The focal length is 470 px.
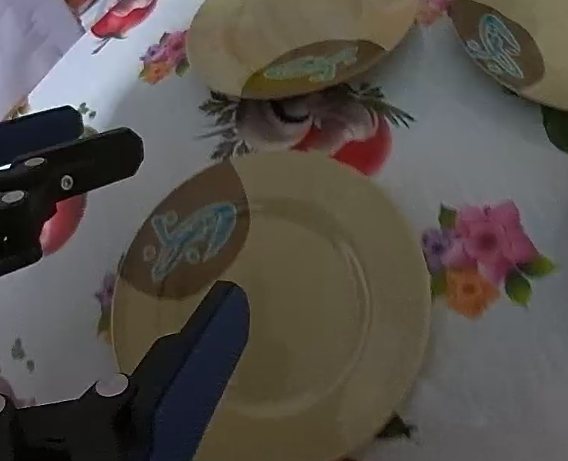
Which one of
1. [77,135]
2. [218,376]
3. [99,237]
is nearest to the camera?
[218,376]

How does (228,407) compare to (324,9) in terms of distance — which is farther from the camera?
(324,9)

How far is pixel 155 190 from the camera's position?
263 mm

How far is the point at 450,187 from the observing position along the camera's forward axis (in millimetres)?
209

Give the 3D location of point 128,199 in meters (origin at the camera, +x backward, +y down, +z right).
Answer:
(-0.266, -0.015, -0.091)

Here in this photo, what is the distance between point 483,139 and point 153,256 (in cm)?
17.4

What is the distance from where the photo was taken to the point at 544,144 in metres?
0.202

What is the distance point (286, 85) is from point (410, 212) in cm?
9.4

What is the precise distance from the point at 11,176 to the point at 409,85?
20.0 centimetres

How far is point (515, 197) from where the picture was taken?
0.644 feet

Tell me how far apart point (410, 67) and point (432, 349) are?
0.508 ft

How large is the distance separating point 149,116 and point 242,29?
0.268 feet

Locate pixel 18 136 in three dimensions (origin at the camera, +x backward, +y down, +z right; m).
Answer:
(-0.191, -0.036, -0.125)

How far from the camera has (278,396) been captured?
190 millimetres

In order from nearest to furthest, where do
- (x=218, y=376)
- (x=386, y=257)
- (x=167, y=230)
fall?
(x=218, y=376) → (x=386, y=257) → (x=167, y=230)

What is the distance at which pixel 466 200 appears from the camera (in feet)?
0.666

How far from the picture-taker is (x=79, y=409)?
0.260 ft

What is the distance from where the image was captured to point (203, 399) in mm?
96

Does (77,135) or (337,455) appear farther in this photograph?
(77,135)

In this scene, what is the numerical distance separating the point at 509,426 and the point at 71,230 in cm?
25.3

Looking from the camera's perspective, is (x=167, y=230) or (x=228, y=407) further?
(x=167, y=230)

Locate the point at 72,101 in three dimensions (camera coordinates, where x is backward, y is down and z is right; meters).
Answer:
(-0.328, -0.088, -0.166)

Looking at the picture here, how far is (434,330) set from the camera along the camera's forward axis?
18.5 cm
